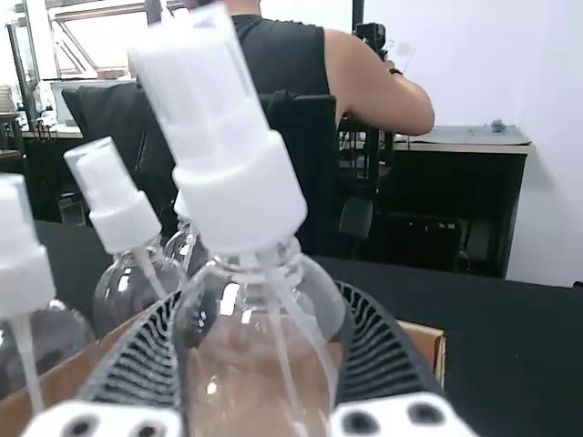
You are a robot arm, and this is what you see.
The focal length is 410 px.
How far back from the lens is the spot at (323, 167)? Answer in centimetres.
74.4 cm.
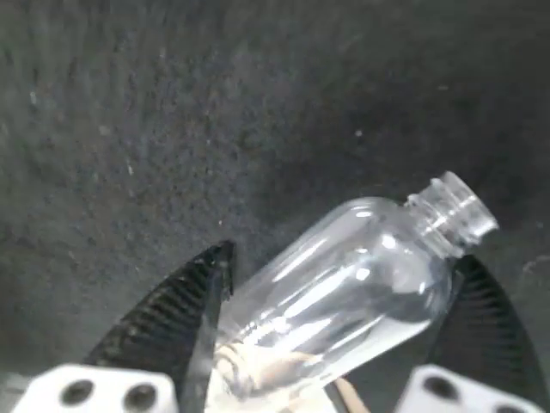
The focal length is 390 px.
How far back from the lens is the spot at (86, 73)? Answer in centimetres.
10.5 cm.
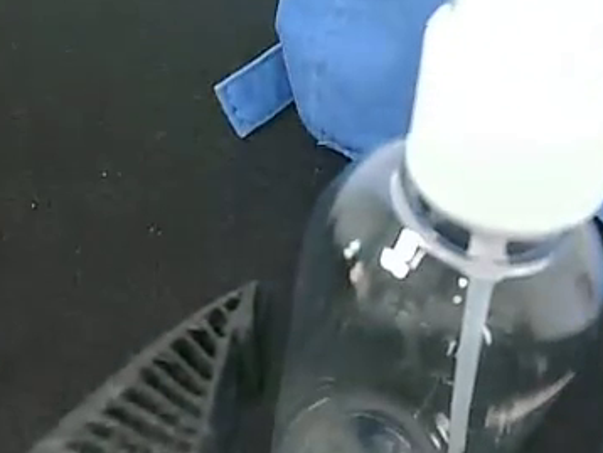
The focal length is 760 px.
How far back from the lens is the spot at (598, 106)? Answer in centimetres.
8.7 cm.
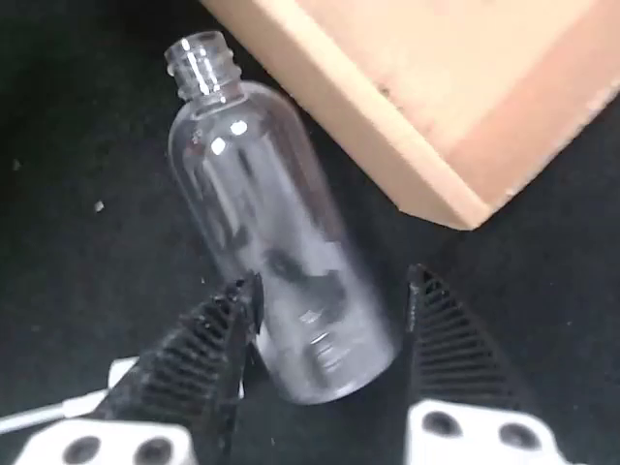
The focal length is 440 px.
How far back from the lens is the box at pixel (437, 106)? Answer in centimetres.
15.6 cm.
